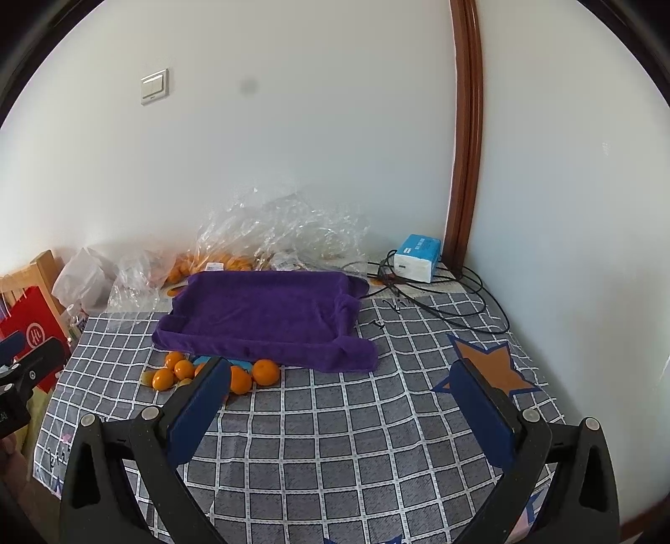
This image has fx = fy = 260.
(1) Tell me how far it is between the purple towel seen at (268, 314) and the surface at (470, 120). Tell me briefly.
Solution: Somewhere around 65.9 cm.
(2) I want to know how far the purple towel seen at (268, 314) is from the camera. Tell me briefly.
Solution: I'd estimate 46.3 cm.
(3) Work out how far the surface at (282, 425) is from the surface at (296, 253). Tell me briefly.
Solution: Around 37.4 cm, point to point.
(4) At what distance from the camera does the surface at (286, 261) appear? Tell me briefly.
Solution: I'd estimate 55.9 cm.
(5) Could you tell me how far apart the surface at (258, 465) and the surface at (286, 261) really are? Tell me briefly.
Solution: About 41.6 cm.
